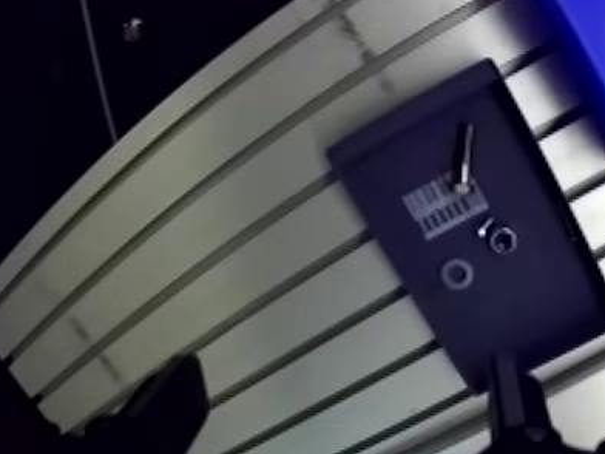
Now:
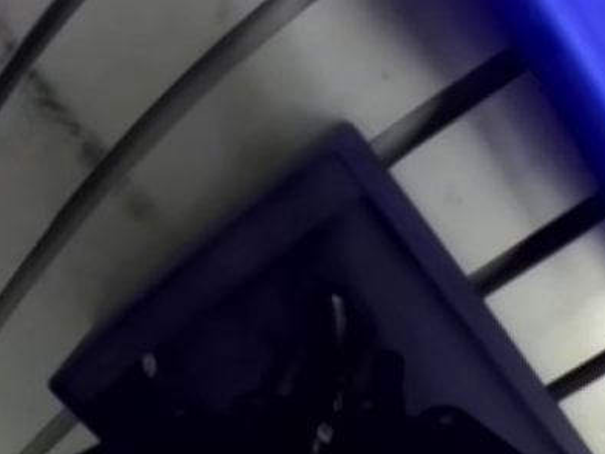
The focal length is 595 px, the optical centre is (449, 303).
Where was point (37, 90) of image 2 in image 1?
[343, 23]
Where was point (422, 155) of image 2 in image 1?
[516, 77]
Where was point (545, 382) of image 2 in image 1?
[562, 188]
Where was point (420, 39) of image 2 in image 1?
[518, 32]
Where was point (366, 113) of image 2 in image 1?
[494, 58]
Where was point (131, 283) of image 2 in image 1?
[370, 119]
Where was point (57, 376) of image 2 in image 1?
[334, 146]
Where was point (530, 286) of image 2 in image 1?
[554, 141]
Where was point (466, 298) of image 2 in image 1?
[529, 131]
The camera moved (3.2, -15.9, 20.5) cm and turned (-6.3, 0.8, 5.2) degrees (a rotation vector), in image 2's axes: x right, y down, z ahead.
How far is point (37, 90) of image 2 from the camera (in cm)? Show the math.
In image 1: (343, 23)
Lens distortion: too large to triangulate
Depth ~ 14.2 cm
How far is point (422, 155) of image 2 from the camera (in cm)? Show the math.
In image 1: (516, 77)
Lens distortion: too large to triangulate
Depth ~ 16.2 cm
